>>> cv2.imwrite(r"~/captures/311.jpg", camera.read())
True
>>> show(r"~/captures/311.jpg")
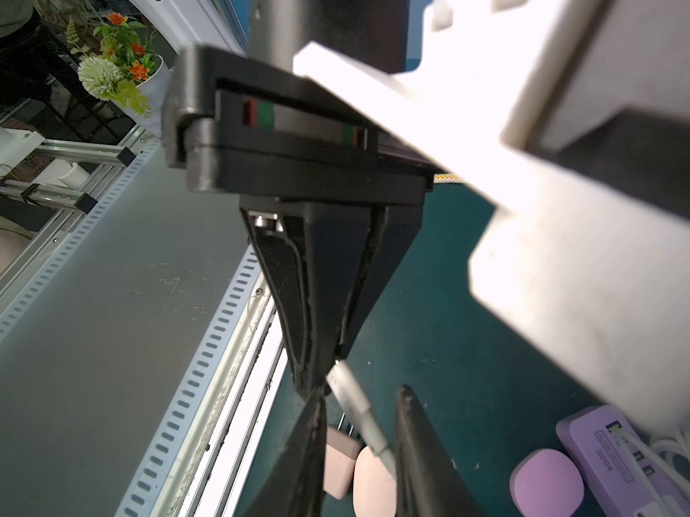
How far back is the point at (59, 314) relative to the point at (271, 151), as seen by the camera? 0.429 m
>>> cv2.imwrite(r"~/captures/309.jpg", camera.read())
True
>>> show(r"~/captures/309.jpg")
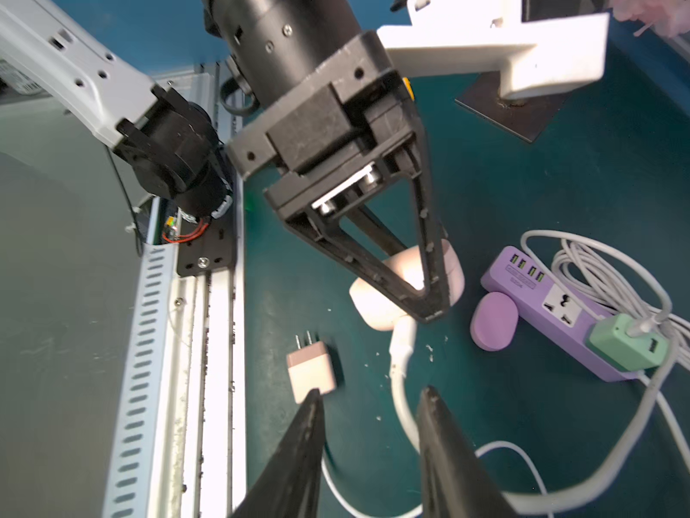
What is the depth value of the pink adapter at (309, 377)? 0.308 m
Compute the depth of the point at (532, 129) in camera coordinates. 0.439 m
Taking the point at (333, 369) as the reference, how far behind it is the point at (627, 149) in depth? 0.083 m
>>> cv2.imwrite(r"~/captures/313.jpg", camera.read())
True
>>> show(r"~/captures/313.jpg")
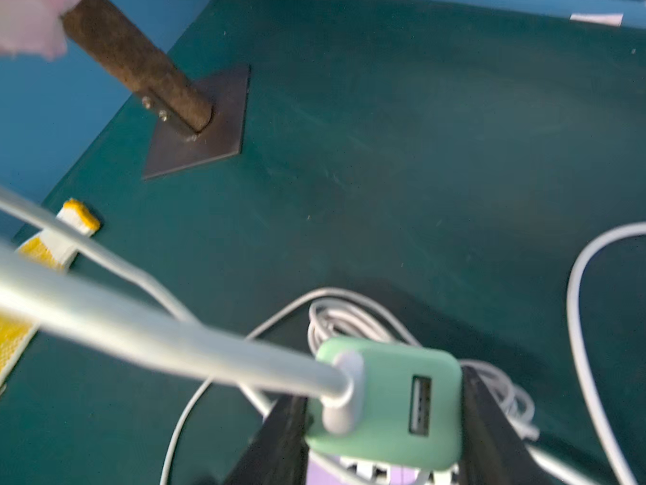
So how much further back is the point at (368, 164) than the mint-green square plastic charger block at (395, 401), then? 0.244 m
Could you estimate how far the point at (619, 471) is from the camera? 0.174 m
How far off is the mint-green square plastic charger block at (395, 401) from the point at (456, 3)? 0.434 m
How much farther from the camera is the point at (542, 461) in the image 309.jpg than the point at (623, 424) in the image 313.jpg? 0.087 m
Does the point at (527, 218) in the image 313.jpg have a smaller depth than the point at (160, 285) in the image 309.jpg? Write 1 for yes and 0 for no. 1
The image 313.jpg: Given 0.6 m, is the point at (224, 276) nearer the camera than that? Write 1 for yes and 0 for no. 1
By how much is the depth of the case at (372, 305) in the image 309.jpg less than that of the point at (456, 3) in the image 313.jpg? 0.193 m
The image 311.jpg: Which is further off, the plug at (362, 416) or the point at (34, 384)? the point at (34, 384)
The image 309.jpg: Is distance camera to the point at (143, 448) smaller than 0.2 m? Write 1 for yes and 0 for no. 0
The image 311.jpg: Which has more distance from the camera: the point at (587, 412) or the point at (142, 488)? the point at (142, 488)
